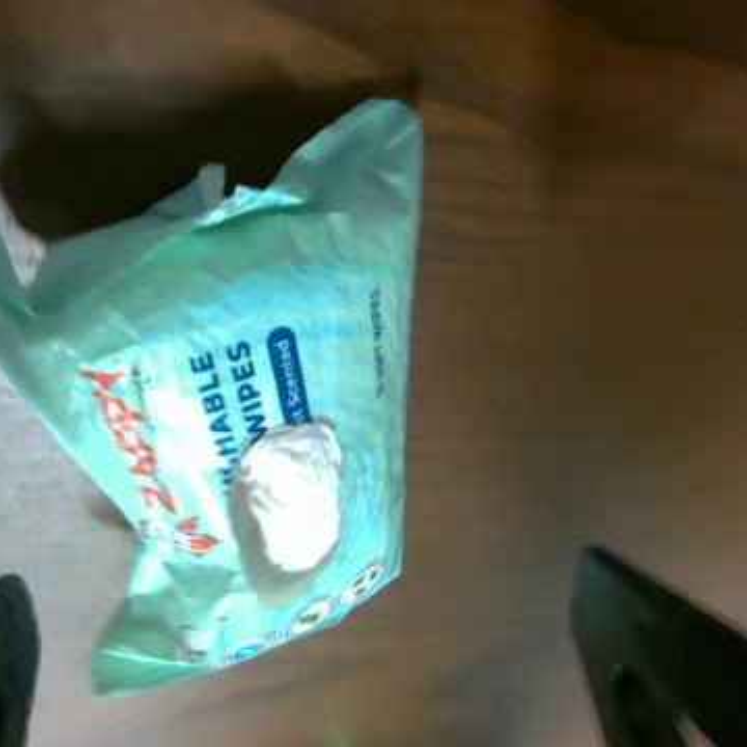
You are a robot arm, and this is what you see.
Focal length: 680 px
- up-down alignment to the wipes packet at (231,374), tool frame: Up 2.8 cm.
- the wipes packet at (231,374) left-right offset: Left 0.8 cm.
